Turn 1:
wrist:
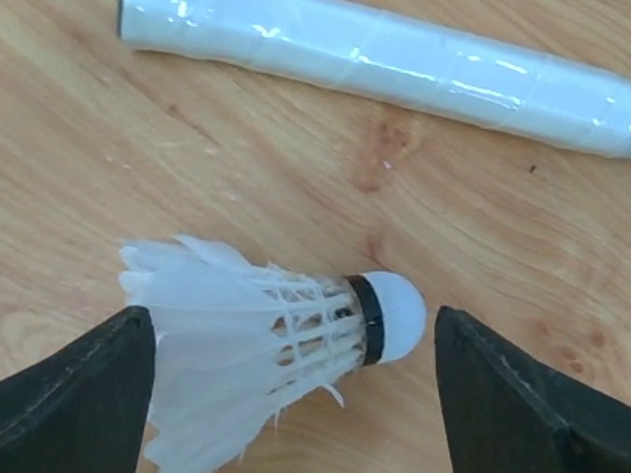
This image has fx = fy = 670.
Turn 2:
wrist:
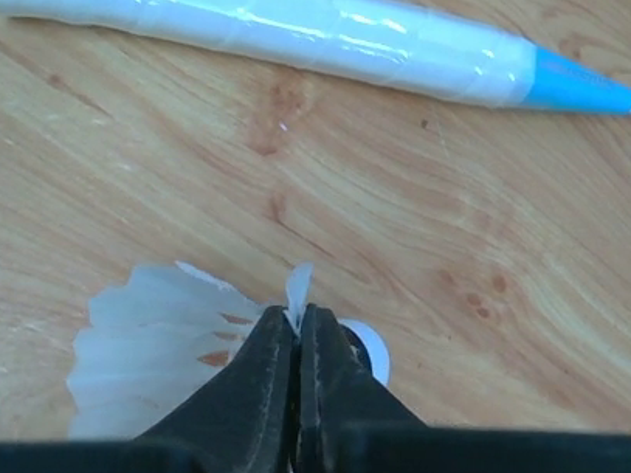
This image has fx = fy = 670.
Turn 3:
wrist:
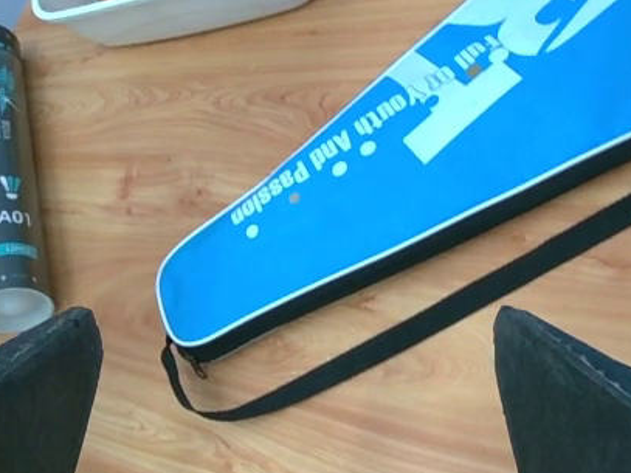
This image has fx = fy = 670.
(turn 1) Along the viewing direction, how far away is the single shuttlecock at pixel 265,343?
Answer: Roughly 0.159 metres.
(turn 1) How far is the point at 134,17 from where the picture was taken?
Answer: Roughly 0.189 metres.
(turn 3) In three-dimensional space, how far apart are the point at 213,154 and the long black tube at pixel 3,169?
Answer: Roughly 0.218 metres.
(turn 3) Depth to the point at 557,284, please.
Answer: Roughly 0.406 metres.
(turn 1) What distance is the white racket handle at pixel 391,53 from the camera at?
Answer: Roughly 0.196 metres.
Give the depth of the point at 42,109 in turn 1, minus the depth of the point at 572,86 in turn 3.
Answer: -0.211 metres.
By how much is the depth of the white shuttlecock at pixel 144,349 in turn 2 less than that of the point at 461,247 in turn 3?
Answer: 0.254 metres.
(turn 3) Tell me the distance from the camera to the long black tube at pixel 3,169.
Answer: Roughly 0.636 metres.
